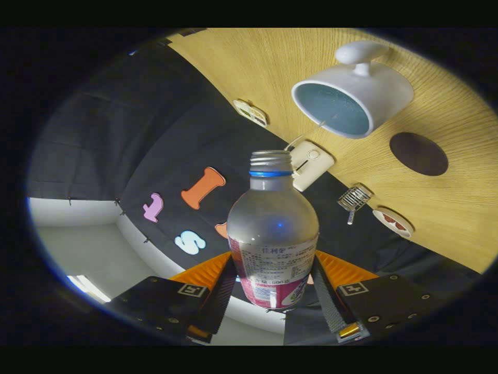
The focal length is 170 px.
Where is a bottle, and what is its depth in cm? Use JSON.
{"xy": [272, 218], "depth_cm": 9.6}
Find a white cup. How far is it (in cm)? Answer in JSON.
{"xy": [353, 96], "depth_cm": 7.2}
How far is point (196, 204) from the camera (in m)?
0.778
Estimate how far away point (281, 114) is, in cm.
39.5
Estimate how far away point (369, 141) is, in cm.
22.7
